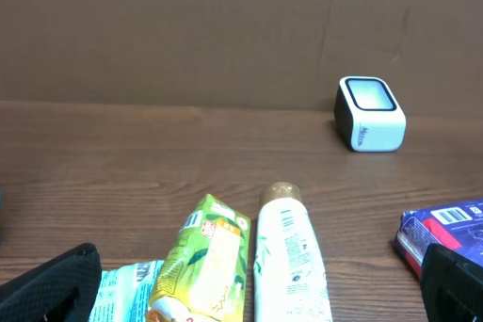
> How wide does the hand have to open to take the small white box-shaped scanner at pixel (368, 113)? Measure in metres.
About 0.110 m
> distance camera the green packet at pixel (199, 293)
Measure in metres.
About 0.222 m
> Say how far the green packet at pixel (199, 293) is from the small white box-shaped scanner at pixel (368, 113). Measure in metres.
About 0.376 m
